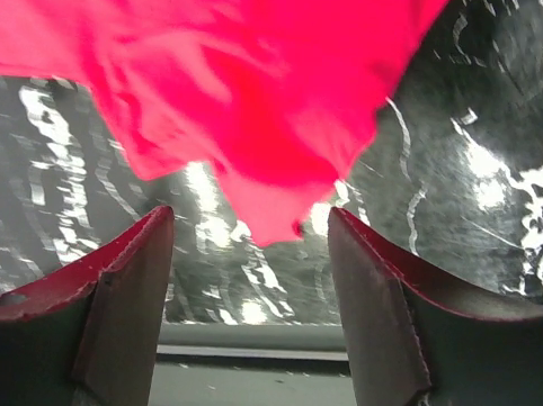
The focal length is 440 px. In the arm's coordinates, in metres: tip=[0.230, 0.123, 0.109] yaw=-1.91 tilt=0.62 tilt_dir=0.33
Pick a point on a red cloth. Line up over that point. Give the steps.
Red cloth: at (239, 26)
Where the gripper would land: (319, 138)
Offset right in the picture: about -0.044 m
Offset up in the picture: about 0.052 m
Picture right, in the arm's axes = (cos(yaw), sin(yaw)) = (cos(-1.91), sin(-1.91)) = (-0.333, -0.943)
Picture up, in the arm's axes = (-sin(yaw), cos(yaw)) = (0.943, -0.333)
Move = offset right * picture right + offset up * picture up = -0.044 * (-0.333, -0.943) + 0.052 * (0.943, -0.333) = (0.064, 0.024) m
Goal = tip + move = (0.230, 0.123) + (0.064, 0.024) = (0.294, 0.147) m
Distance to move = sqrt(0.064^2 + 0.024^2) = 0.068 m
Lined up already (within 0.02 m)? 0.068 >= 0.02, so no
